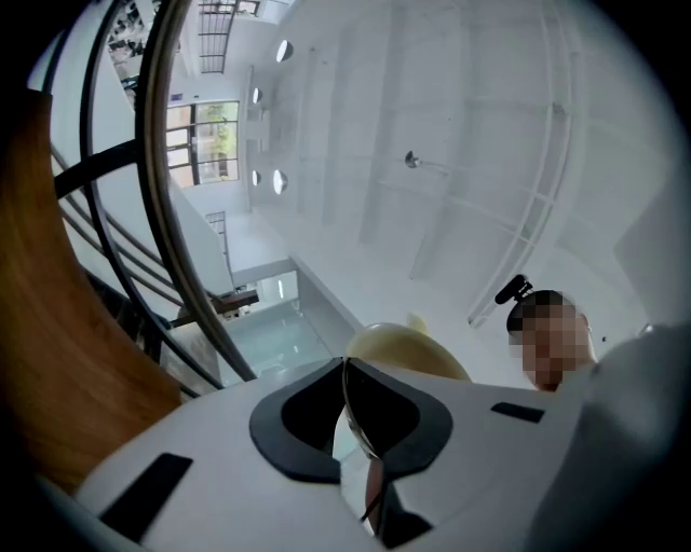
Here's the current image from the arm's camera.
Distance of the spot at pixel x=267, y=356 from the lens?
Approximately 3.33 m

What distance separates the spot at pixel x=207, y=319 from the camera?
Approximately 0.51 m

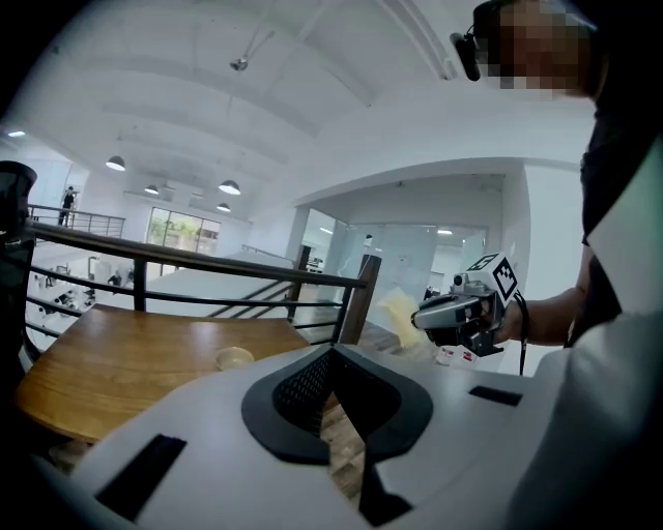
Distance of the spot at pixel x=259, y=153 from the lens?
Approximately 3.43 m

What distance separates the spot at pixel x=201, y=292 from the camera?
Approximately 1.78 m

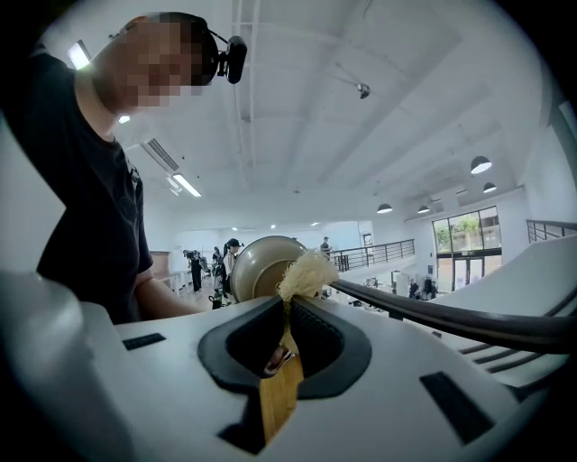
Distance of the spot at pixel x=174, y=235 from the lens?
Approximately 4.19 m

What distance separates the spot at pixel x=356, y=112 from the camera?
Approximately 2.03 m

